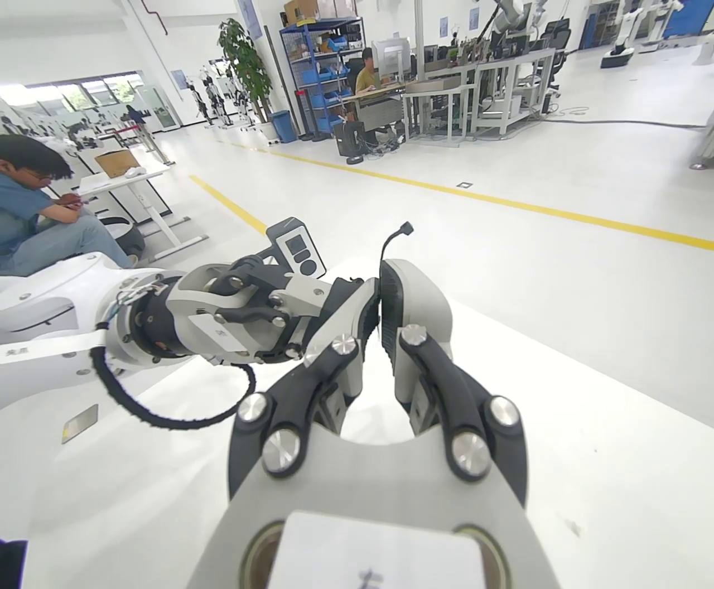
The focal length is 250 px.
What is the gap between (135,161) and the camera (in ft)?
6.854

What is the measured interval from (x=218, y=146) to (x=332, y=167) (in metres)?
3.591

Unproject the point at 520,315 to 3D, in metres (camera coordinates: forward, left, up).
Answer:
(1.233, -0.706, -0.199)

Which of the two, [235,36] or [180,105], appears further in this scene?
[180,105]

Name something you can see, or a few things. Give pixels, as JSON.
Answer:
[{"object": "thin black plastic zip tie", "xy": [405, 229]}]

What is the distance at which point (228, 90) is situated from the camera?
540.8cm

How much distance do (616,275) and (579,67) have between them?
603.2 cm

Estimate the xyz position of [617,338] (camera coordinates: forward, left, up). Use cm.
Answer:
(107.3, -103.0, -27.3)

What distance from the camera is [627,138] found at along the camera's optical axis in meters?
2.594

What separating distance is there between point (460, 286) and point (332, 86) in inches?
175.11

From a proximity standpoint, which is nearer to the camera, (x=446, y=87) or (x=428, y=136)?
(x=446, y=87)

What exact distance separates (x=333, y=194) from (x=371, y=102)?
73.71 inches

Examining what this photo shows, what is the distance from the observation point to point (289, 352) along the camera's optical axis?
0.173m

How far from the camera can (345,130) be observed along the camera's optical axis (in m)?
3.446

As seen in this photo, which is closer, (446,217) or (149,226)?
(446,217)

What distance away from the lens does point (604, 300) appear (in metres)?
1.216

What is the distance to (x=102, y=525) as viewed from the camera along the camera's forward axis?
0.280 metres

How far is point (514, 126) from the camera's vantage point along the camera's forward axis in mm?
3512
